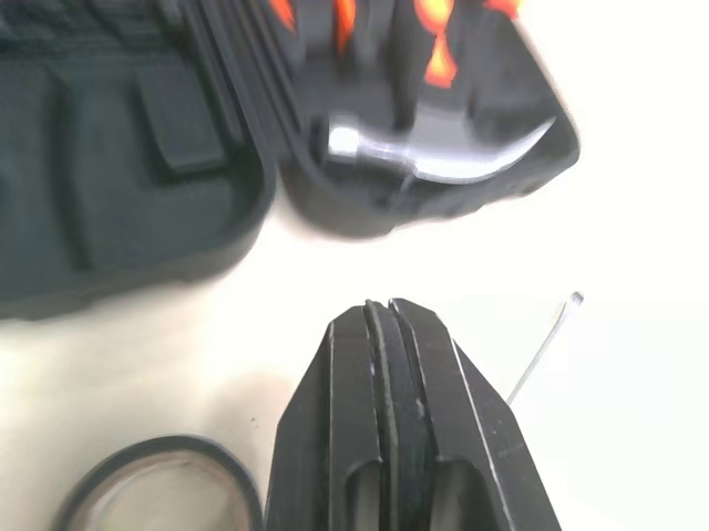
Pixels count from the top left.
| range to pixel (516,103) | 0.208 m. |
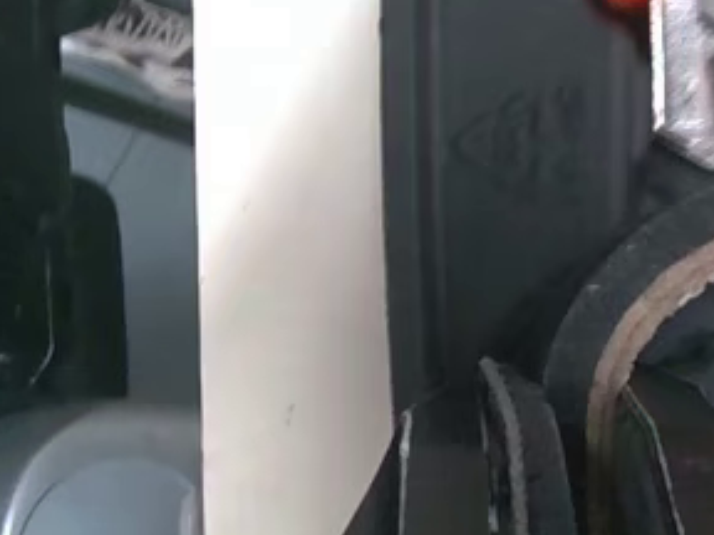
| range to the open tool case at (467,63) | 0.120 m. |
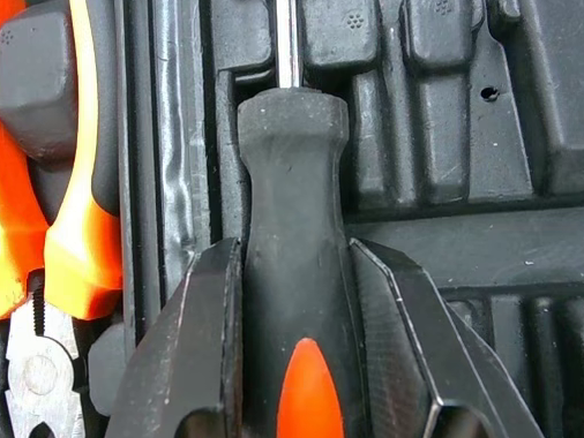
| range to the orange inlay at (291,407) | 0.075 m. |
